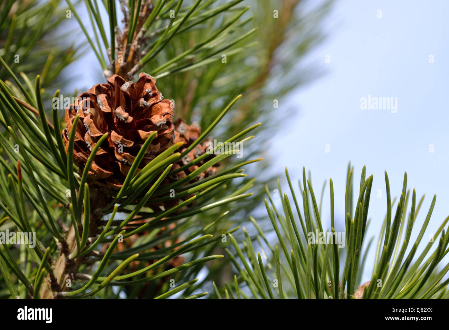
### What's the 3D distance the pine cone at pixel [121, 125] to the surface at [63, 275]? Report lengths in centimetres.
Close to 6.7cm.

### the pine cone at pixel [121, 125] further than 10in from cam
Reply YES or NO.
NO

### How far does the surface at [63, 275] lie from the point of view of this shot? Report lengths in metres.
Estimated at 0.207m.

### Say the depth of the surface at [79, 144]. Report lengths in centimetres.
The depth is 20.0cm.

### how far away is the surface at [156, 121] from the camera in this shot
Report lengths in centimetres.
I'd estimate 20.0cm.

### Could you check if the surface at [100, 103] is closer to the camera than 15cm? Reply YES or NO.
NO

